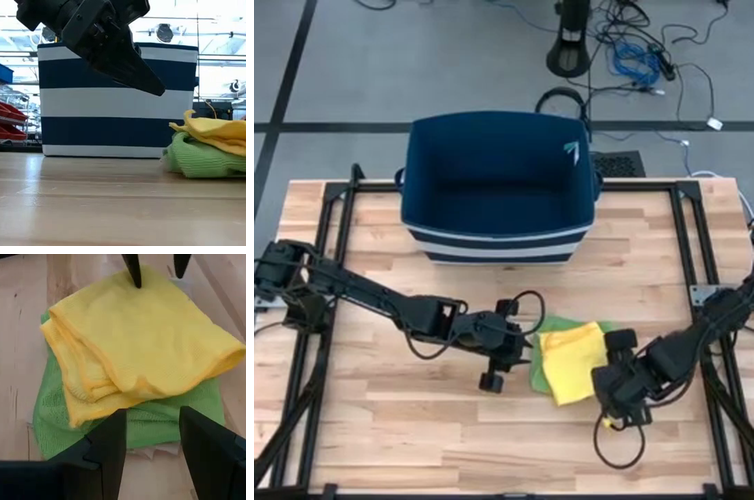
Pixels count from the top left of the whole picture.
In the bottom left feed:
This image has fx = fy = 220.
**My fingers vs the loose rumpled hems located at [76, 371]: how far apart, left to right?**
left: 59 millimeters

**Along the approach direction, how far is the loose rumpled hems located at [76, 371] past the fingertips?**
76 millimeters

